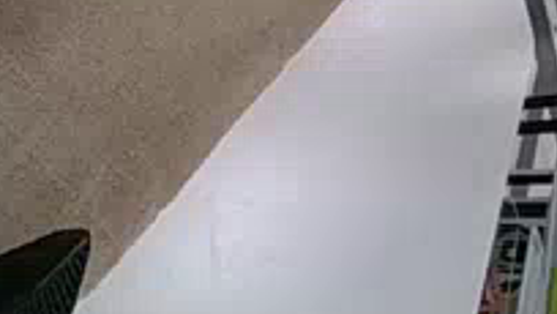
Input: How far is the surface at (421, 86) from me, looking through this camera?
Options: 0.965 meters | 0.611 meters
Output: 0.611 meters
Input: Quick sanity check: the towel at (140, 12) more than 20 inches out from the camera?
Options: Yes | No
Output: No
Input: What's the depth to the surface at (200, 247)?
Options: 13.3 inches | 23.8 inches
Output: 13.3 inches
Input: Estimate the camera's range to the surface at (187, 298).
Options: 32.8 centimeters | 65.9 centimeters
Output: 32.8 centimeters
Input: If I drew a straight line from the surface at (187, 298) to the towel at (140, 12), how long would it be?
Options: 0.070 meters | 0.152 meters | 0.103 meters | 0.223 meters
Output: 0.152 meters
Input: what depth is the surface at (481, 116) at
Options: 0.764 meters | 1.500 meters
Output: 0.764 meters
